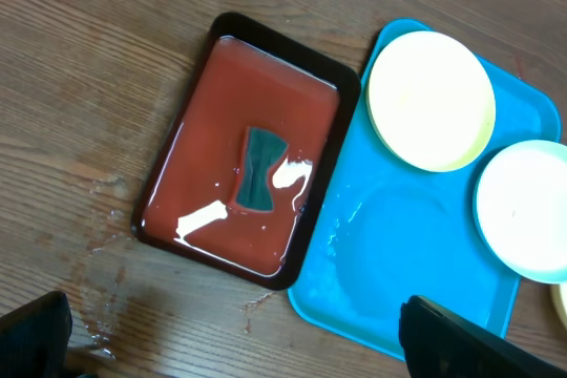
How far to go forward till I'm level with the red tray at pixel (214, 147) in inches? Still 12.0 inches.
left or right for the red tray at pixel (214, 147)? Looks like left.
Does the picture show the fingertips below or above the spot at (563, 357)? In the picture, the fingertips are above the spot at (563, 357).
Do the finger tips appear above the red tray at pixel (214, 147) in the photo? No.
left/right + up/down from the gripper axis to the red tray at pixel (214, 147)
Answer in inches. Move 1.0 inches left and 2.2 inches down.
